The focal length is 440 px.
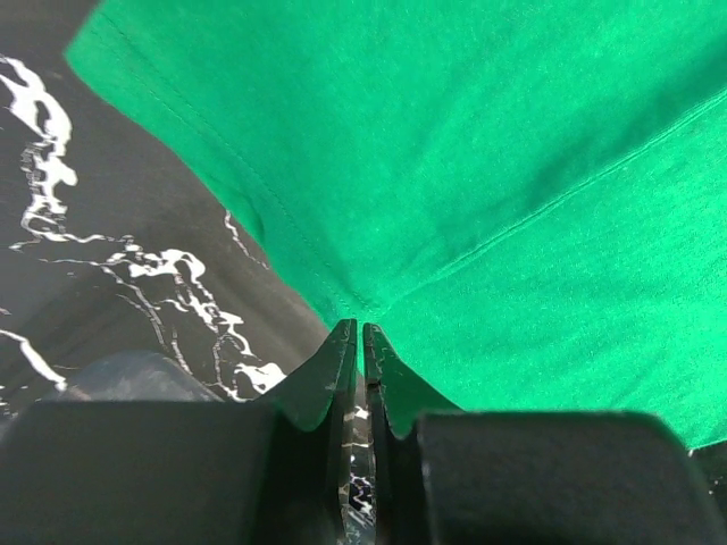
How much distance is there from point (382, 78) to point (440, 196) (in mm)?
47

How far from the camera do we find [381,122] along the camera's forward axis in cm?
15.3

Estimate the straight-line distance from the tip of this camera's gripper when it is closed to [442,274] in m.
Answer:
0.052

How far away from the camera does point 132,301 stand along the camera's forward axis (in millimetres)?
192

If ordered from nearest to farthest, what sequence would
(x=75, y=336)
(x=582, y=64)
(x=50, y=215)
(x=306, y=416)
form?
1. (x=306, y=416)
2. (x=582, y=64)
3. (x=50, y=215)
4. (x=75, y=336)

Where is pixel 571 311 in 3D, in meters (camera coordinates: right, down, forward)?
(0.090, 0.015, 0.192)

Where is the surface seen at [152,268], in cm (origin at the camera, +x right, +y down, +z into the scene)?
(-8.9, -0.3, 18.4)

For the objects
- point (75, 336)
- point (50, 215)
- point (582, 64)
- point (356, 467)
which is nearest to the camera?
point (582, 64)

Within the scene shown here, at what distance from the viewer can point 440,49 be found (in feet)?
0.465

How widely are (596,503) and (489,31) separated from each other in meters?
0.145

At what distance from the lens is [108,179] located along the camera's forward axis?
16.5 centimetres

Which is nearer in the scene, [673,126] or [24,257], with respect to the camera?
[673,126]

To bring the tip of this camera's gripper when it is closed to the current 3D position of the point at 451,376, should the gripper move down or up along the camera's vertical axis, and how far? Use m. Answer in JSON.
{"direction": "down", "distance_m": 0.028}

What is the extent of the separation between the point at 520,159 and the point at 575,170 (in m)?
0.021

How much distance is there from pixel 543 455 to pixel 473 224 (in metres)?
0.147

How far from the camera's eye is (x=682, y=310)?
19.1 centimetres

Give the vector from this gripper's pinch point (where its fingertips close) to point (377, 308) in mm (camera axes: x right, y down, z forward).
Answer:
(7, -6, 41)

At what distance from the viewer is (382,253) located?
179 millimetres

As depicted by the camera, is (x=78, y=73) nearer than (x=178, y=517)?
No

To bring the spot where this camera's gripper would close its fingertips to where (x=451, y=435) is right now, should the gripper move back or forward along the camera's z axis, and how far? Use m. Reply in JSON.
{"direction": "back", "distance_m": 0.108}

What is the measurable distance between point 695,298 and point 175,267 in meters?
0.221

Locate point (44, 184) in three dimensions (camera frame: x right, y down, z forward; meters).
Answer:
(-0.121, -0.035, 0.166)

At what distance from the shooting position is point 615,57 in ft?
0.465

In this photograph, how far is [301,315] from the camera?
7.72 inches

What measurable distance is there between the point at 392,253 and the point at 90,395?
16.0 centimetres

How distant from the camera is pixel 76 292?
0.190m

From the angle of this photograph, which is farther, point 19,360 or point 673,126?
point 19,360
